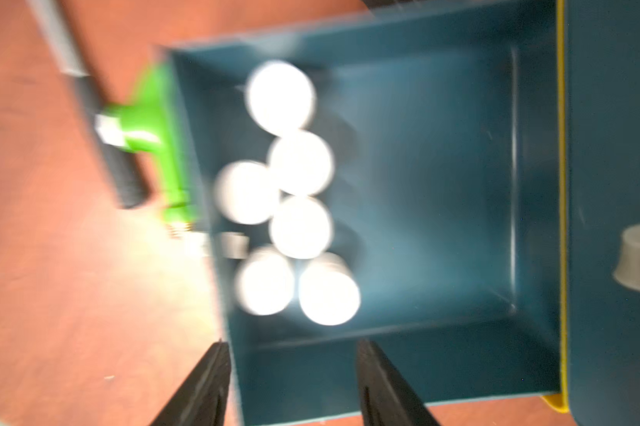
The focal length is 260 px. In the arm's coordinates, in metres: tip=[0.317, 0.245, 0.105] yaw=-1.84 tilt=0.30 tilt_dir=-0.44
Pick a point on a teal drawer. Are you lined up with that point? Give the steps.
Teal drawer: at (419, 364)
Where the gripper would land: (294, 278)
Gap right in the image: about 0.081 m
Gap up in the image: about -0.053 m
Image right, in the arm's axes = (cos(yaw), sin(yaw)) = (cos(-1.84), sin(-1.84)) = (-0.266, -0.964)
Image up, in the arm's axes = (-sin(yaw), cos(yaw)) = (0.964, -0.266)
Move = gap right * image right + gap up * image up = 0.081 * (-0.266, -0.964) + (-0.053) * (0.964, -0.266) = (-0.073, -0.064) m
Goal = tip + move = (0.317, 0.245) + (-0.073, -0.064) = (0.244, 0.181) m
Length of the move = sqrt((-0.073)^2 + (-0.064)^2) = 0.097 m
Lined up (within 0.02 m)? 0.097 >= 0.02, so no
